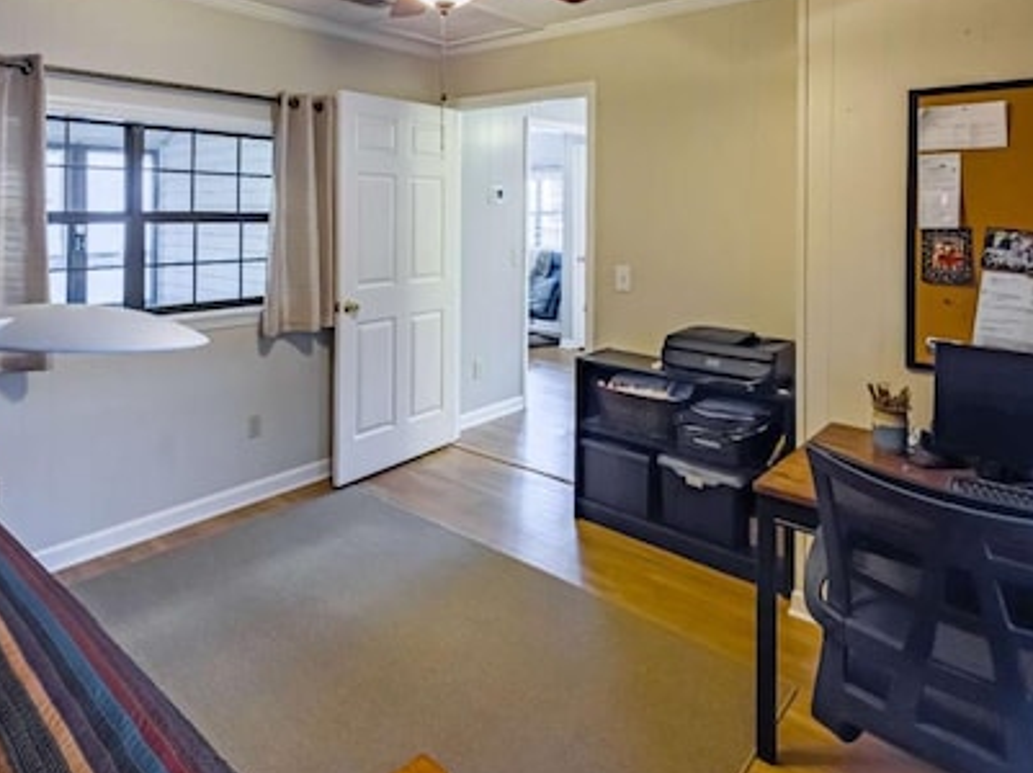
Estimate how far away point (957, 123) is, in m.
2.389
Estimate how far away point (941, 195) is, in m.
2.441
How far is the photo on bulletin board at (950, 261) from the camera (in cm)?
242.8
